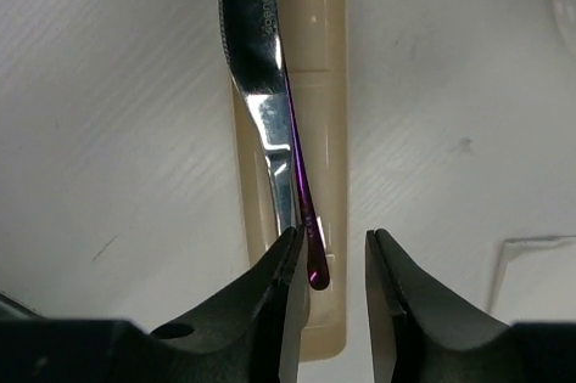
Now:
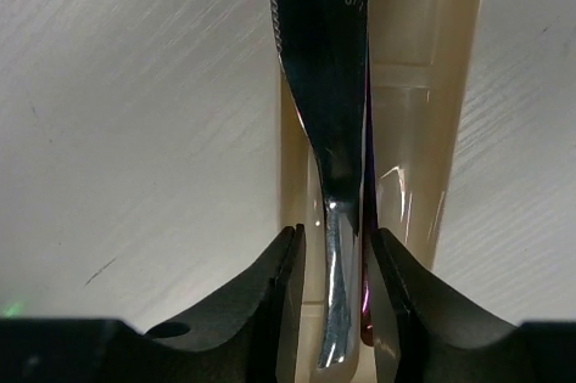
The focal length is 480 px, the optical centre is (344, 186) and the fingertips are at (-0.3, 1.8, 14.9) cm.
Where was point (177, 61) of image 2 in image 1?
[158, 82]
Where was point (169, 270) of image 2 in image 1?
[160, 246]
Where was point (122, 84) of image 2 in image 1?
[120, 100]
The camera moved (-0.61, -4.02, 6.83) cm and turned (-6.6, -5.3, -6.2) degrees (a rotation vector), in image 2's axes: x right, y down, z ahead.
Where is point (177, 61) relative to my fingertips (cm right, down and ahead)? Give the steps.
Match in image 1: (158, 82)
Lens distortion: small
With the camera's turn undone = (158, 82) rotated by (6.6, 5.3, 6.2) degrees = (217, 9)
Parallax in y = 9 − 61 = -52 px
Pixels from centre = 9 − 186 = -177 px
Depth = (focal length × move down − pixels from centre × move ahead) ÷ parallax = (480 × (-4.02) − (-177) × 6.83) ÷ (-52) = (-1929.6 − (-1208.91)) ÷ (-52) = -720.69 ÷ (-52) = 13.9 cm
Right of the camera = (x − centre x) × depth ÷ focal length = (177 − 344) × 13.9 ÷ 480 = -4.8 cm
Down from the camera = (y − centre y) × depth ÷ focal length = (61 − 186) × 13.9 ÷ 480 = -3.6 cm
Offset = (right, down, depth) − fingertips = (-4.8, -3.6, 13.9) − (-0.3, 1.8, 14.9) = (-4.5, -5.4, -1.0) cm
Between the fingers? no
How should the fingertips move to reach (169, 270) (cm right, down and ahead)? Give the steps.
Match in image 1: (160, 246)
Lens distortion: small
With the camera's turn undone = (160, 246) rotated by (6.6, 5.3, 6.2) degrees = (208, 172)
Parallax in y = 172 − 270 = -98 px
Pixels from centre = 172 − 186 = -14 px
Depth = (focal length × move down − pixels from centre × move ahead) ÷ parallax = (480 × (-4.02) − (-14) × 6.83) ÷ (-98) = (-1929.6 − (-95.62)) ÷ (-98) = -1833.98 ÷ (-98) = 18.7 cm
Right of the camera = (x − centre x) × depth ÷ focal length = (169 − 344) × 18.7 ÷ 480 = -6.8 cm
Down from the camera = (y − centre y) × depth ÷ focal length = (270 − 186) × 18.7 ÷ 480 = 3.3 cm
Offset = (right, down, depth) − fingertips = (-6.8, 3.3, 18.7) − (-0.3, 1.8, 14.9) = (-6.5, 1.5, 3.8) cm
Between the fingers? no
